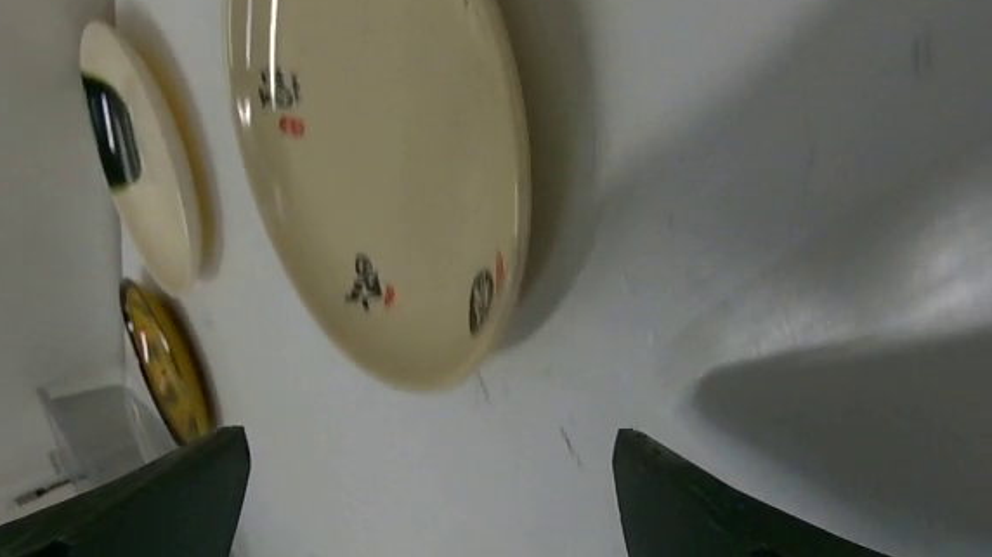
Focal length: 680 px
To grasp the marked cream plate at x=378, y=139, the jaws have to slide left.
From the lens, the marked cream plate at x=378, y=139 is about 207 mm away.
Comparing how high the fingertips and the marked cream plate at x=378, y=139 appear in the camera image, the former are lower.
